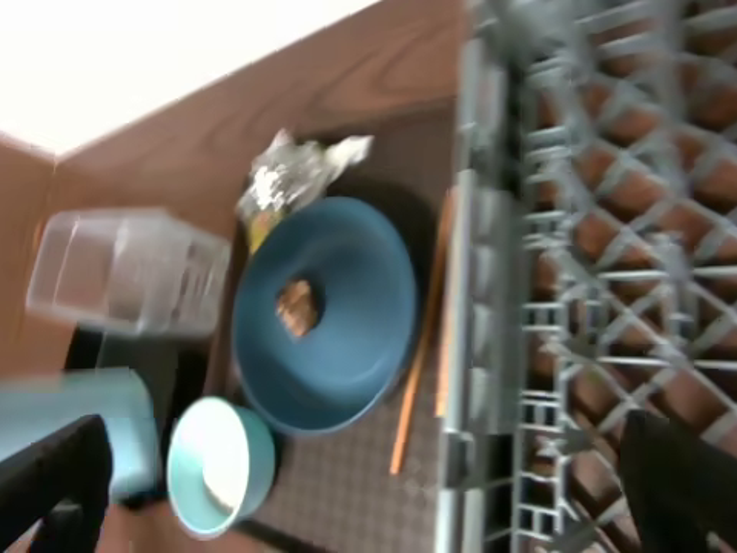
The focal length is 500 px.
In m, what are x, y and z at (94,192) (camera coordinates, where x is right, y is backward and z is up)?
(-0.479, -0.867, 0.146)

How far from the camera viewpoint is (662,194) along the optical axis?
1.057 ft

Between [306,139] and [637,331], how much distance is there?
1.293ft

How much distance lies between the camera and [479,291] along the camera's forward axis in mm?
309

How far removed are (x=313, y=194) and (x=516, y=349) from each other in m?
0.266

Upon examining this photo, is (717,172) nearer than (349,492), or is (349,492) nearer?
(717,172)

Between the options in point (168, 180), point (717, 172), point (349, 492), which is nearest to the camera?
point (717, 172)

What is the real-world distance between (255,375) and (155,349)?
24.1cm

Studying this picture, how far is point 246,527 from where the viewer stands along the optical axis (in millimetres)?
477

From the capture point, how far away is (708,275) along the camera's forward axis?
0.294 metres

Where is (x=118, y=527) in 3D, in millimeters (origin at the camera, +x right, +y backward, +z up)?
(-303, -602, -305)

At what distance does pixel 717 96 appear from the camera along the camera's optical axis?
0.317 metres

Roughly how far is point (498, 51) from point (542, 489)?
1.003ft

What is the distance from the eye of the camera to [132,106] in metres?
0.802

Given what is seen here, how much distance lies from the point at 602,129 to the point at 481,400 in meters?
0.214

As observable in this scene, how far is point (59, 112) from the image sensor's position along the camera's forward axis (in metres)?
0.839

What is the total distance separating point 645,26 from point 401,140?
0.213 m

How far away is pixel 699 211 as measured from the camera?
30.4 centimetres

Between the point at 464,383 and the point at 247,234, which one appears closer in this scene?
the point at 464,383

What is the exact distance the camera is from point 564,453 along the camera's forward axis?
31.6cm

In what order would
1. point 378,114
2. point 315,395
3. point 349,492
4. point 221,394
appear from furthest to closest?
point 221,394 > point 378,114 > point 315,395 > point 349,492

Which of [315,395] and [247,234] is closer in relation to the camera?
[315,395]

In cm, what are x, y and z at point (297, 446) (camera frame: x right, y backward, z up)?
(-6.7, -46.6, -15.8)
